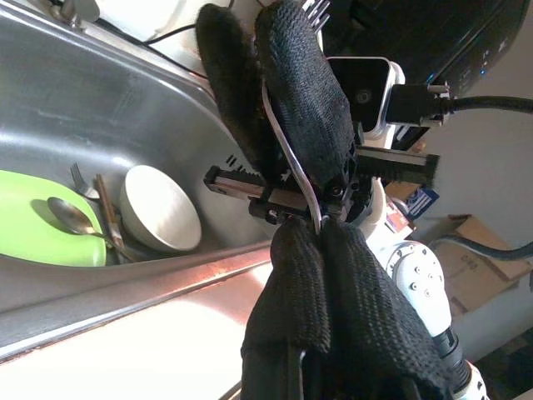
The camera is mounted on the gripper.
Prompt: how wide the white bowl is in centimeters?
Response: 15.5 cm or so.

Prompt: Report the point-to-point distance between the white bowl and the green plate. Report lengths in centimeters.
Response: approx 19.6 cm

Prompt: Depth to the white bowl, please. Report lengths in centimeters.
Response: About 56.3 cm from the camera.

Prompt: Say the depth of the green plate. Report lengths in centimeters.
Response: 39.0 cm, roughly.

